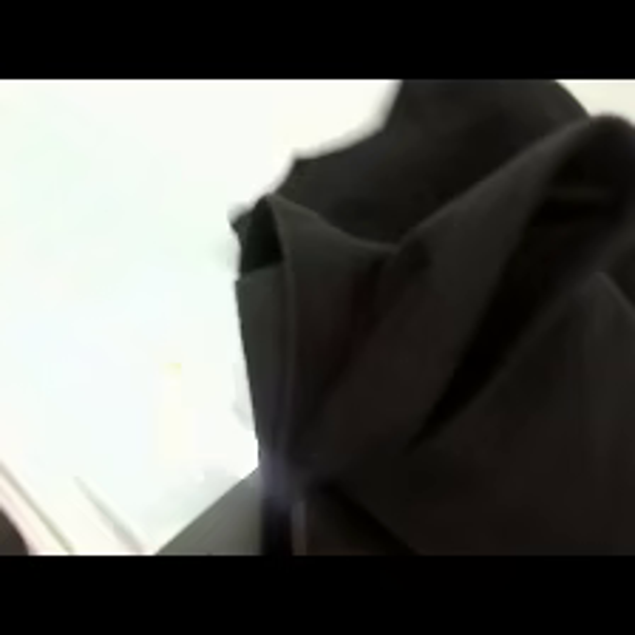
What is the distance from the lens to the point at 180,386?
1.504 feet

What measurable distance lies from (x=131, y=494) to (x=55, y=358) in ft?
0.450

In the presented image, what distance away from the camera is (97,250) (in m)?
0.498

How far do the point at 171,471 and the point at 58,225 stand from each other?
0.221 m

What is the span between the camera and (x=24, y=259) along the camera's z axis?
562 mm

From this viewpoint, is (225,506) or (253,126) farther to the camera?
(253,126)

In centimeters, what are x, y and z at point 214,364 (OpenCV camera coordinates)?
(-4.1, 0.8, 43.4)

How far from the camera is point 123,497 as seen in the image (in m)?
0.516

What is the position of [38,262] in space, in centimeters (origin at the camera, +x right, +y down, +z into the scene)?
(-20.1, -7.7, 55.0)

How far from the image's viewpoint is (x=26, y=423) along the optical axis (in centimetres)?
59.0

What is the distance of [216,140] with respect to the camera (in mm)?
407

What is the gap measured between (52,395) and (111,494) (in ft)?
0.346

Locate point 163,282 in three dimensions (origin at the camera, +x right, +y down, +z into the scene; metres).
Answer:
(-0.079, -0.050, 0.455)

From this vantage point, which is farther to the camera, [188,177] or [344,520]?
[188,177]

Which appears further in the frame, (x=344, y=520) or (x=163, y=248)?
(x=163, y=248)

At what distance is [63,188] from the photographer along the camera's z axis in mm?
516

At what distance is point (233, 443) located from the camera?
16.96 inches

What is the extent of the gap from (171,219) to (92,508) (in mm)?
258

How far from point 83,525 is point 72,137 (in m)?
0.318

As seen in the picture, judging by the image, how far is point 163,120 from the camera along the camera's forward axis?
436 millimetres

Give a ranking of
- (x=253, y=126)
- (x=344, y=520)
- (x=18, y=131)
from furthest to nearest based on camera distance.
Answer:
(x=18, y=131) > (x=253, y=126) > (x=344, y=520)

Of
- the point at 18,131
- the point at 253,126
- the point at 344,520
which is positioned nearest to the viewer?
the point at 344,520

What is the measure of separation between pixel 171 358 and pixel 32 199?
0.203 m
